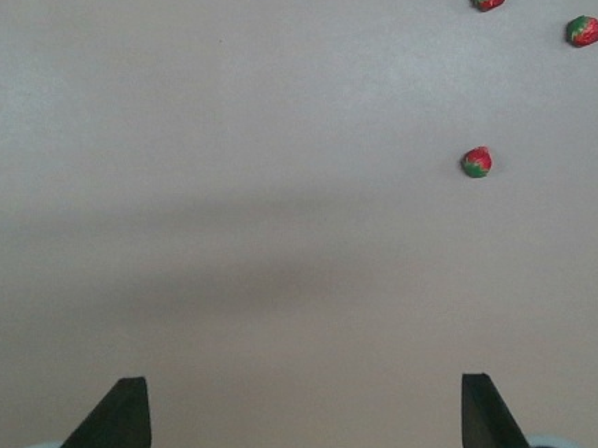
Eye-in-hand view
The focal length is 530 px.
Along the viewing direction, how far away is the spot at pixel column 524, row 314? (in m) 0.644 metres
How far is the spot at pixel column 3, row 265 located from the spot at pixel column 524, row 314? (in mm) 654 millimetres
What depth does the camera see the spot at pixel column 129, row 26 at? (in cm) 61.8 centimetres
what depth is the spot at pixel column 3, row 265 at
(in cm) 69.7 centimetres
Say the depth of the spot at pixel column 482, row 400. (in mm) 129 millimetres
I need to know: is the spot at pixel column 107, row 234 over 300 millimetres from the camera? yes
